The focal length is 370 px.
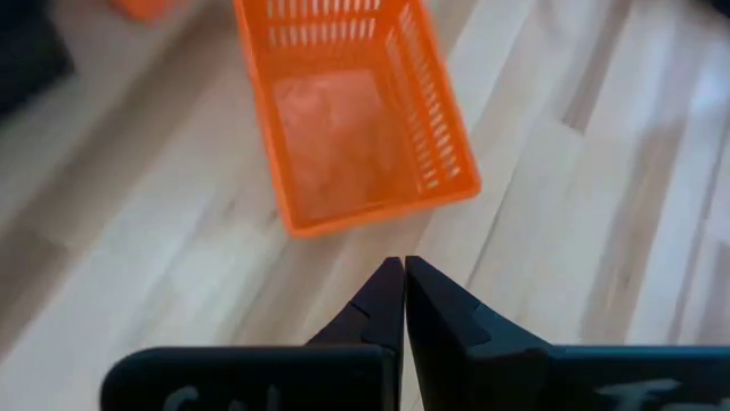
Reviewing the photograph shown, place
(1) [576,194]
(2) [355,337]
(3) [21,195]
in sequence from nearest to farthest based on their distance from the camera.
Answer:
1. (2) [355,337]
2. (3) [21,195]
3. (1) [576,194]

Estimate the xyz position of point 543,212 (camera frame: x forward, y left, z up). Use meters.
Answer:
(0.285, -0.135, -0.003)

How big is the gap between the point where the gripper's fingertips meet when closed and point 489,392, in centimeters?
6.1

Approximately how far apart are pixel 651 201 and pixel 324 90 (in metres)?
0.29

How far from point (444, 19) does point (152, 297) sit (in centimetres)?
29.4

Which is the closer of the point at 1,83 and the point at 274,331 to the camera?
the point at 1,83

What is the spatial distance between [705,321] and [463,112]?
0.851ft

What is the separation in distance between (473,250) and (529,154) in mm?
94

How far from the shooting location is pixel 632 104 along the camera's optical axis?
32.9 centimetres

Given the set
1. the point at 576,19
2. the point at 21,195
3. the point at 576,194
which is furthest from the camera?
the point at 576,19

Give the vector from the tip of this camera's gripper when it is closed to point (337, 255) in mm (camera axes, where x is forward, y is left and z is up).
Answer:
(133, 31, -11)

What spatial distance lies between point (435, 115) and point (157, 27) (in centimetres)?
17.1

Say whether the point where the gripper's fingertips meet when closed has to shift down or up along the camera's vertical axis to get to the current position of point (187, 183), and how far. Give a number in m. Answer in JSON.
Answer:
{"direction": "up", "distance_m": 0.036}

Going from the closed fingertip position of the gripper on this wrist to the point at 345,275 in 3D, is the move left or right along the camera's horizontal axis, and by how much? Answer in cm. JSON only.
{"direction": "left", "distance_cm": 2.6}

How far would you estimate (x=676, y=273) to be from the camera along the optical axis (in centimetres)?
30.1

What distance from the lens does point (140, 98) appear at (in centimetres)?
23.6

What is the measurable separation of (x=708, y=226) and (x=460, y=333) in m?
0.38

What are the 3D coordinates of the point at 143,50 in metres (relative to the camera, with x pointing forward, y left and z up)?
(0.204, 0.126, 0.089)

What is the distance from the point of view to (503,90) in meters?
0.30

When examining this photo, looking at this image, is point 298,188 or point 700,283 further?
point 700,283

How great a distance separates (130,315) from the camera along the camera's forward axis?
0.688ft

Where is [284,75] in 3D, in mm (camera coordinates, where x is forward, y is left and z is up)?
(260, 59, 94)

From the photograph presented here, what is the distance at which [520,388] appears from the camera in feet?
0.14

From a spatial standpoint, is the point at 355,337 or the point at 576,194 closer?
the point at 355,337

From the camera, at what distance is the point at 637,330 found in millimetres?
281

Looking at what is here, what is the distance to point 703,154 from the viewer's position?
33.5 cm

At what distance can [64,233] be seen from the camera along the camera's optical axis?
0.21 m
